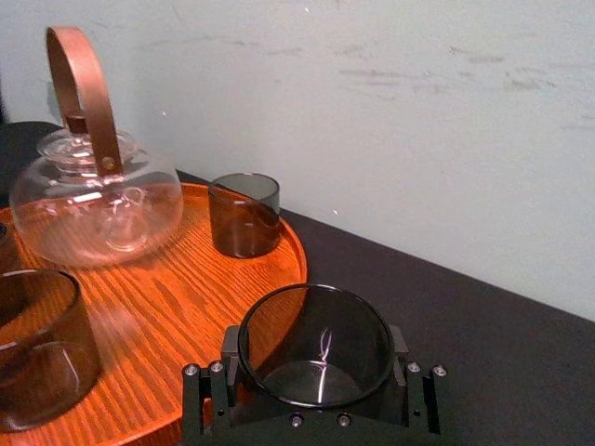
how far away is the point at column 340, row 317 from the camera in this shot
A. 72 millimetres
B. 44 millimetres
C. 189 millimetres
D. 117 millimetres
C
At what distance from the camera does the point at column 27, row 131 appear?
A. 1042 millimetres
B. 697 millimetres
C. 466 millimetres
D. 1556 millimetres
B
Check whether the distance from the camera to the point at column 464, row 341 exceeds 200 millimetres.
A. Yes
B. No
A
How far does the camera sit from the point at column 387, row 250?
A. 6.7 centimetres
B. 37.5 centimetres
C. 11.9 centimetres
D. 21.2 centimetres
B
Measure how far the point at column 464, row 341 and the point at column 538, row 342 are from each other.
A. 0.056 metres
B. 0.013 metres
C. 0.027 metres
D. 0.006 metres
A
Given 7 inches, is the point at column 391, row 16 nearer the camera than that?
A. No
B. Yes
A
